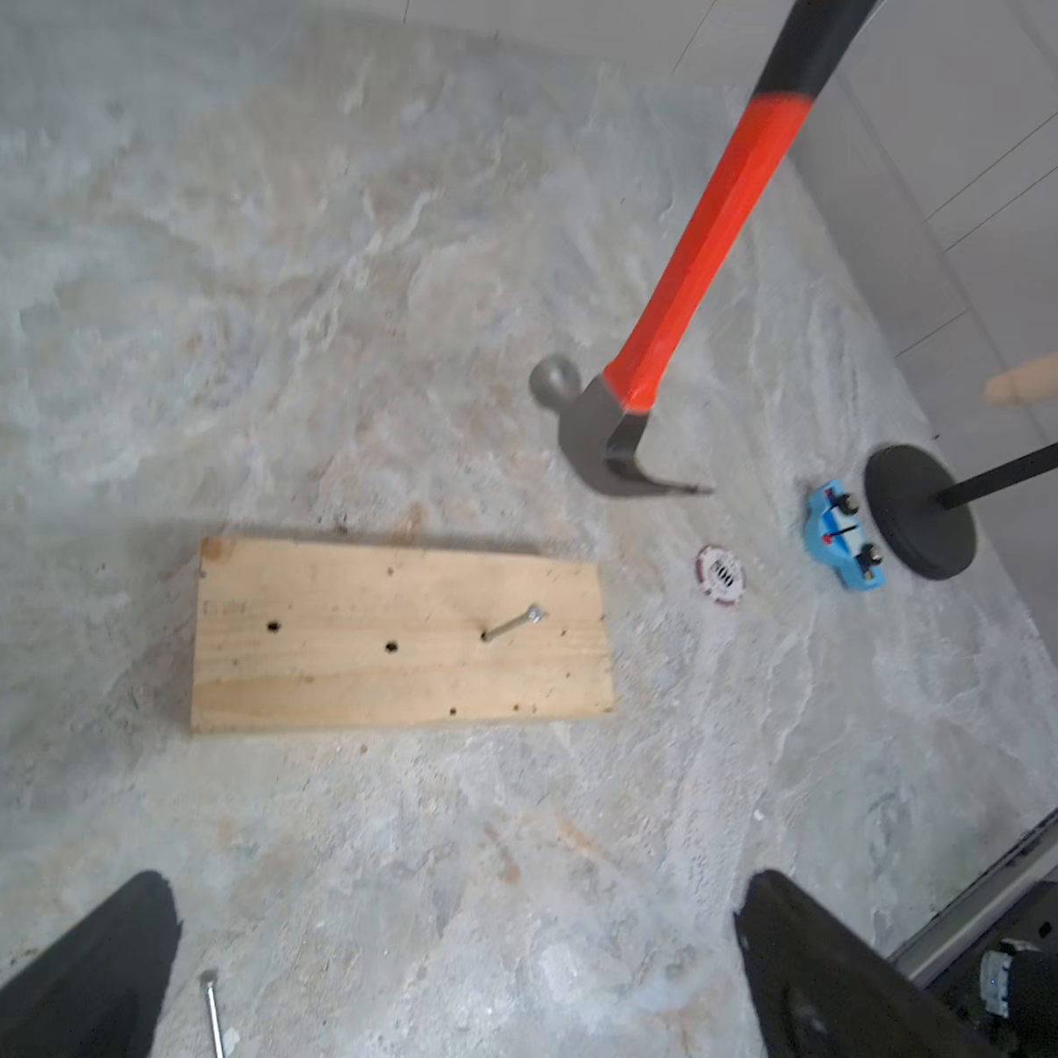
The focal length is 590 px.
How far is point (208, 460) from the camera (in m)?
0.298
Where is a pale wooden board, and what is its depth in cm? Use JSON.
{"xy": [317, 674], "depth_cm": 24.9}
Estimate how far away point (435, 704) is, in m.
0.263
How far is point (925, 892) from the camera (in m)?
0.380
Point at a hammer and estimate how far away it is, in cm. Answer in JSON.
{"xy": [605, 416], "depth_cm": 22.9}
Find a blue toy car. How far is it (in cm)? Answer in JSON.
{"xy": [834, 541], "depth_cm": 42.9}
